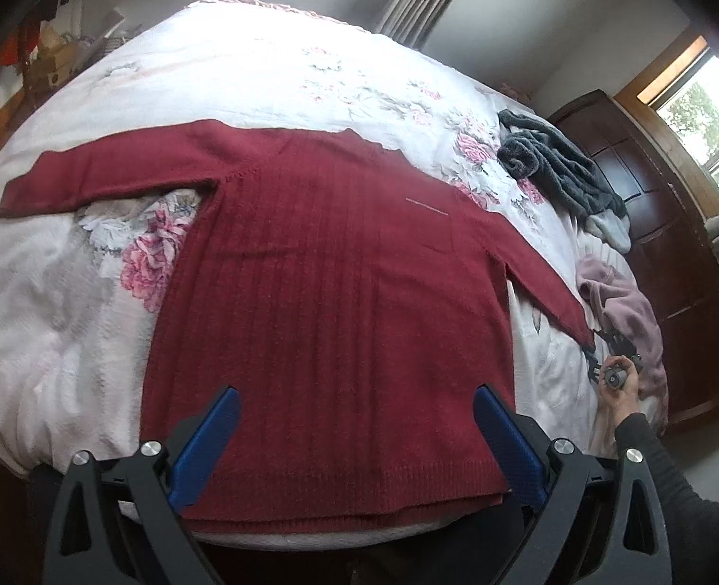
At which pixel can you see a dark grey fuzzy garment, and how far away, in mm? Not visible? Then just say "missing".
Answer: column 556, row 170, 759 mm
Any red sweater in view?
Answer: yep
